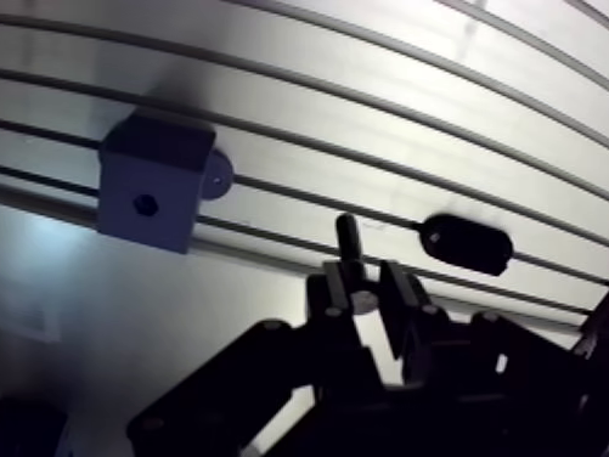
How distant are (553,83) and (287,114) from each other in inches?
9.18

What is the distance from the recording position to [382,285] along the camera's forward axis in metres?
0.169

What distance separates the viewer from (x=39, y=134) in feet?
1.196

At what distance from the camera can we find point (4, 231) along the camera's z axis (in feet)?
1.327

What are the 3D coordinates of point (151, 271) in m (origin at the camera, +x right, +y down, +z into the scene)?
(-0.150, 0.042, 0.439)

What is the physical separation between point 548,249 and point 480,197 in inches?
4.49

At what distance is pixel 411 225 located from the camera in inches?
17.19

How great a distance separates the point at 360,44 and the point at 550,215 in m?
0.259

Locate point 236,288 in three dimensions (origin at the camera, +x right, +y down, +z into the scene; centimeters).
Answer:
(-6.7, 5.9, 45.5)

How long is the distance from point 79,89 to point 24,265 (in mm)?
209

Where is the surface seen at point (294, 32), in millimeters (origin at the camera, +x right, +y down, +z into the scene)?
(-6, -146, 327)

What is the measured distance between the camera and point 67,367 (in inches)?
20.85

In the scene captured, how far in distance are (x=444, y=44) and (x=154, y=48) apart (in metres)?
0.225

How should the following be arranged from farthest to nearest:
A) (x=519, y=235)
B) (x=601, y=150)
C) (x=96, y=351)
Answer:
(x=96, y=351) > (x=519, y=235) > (x=601, y=150)

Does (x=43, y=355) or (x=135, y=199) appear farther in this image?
(x=43, y=355)

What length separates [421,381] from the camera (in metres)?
0.119

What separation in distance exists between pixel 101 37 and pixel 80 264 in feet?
0.748

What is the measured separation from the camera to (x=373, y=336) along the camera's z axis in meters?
0.502

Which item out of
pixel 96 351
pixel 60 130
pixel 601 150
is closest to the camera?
pixel 60 130

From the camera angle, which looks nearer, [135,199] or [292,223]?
[135,199]

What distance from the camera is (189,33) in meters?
0.322

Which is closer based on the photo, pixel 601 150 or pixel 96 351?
pixel 601 150

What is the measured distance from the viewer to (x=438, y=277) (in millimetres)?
472
